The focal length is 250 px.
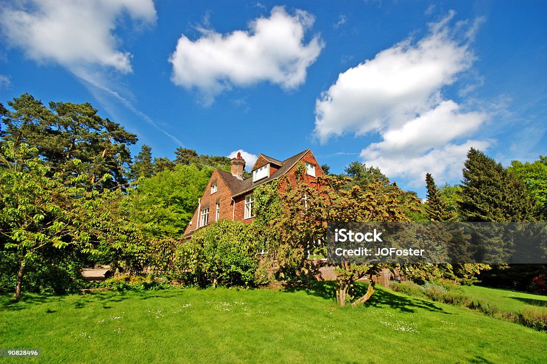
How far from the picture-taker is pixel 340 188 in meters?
11.6

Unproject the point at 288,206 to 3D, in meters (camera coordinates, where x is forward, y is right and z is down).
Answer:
(12.51, 0.78, 1.23)

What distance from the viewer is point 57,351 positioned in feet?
17.6

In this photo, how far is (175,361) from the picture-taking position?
17.6 feet

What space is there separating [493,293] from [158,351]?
2630 cm

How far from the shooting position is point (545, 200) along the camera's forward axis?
31969 mm

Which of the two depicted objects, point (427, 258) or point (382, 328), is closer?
point (382, 328)

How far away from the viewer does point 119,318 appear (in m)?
7.77

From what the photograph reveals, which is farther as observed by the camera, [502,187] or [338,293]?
[502,187]

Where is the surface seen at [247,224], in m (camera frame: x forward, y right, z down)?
(15.76, -1.66, 2.75)

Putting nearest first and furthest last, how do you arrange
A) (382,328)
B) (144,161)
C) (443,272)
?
(382,328), (443,272), (144,161)

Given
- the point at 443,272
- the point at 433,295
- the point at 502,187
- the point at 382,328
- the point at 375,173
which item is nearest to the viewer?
the point at 382,328

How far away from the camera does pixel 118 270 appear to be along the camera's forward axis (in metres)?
16.5

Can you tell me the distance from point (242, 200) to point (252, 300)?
12.5m

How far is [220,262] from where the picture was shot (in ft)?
45.8

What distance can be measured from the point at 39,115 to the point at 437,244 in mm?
51093

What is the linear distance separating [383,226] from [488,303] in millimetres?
9036

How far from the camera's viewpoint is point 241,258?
1415 centimetres

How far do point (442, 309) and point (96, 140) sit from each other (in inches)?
1954

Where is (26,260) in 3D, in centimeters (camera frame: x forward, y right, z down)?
(906, -911, 290)

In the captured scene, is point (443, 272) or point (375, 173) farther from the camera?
point (375, 173)

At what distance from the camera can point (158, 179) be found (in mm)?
32719

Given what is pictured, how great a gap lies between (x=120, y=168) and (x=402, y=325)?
164ft
